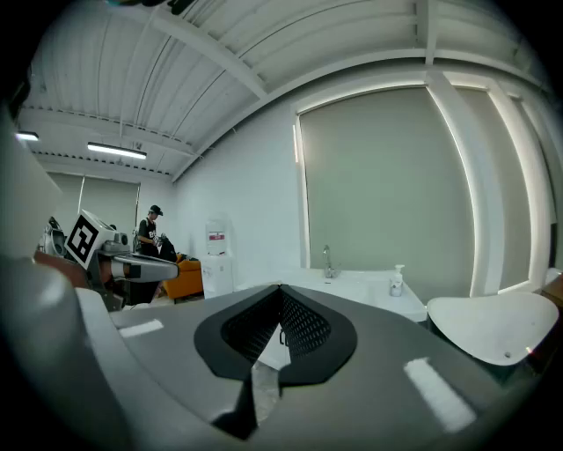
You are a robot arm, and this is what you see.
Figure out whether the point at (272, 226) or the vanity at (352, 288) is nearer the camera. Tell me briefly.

The vanity at (352, 288), I think.

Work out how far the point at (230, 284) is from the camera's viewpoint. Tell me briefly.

Depth: 1.54 metres.

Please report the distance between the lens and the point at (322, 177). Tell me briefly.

It's 1.19 metres away.

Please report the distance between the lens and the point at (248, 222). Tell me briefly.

About 1.45 metres.

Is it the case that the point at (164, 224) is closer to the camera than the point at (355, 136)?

no

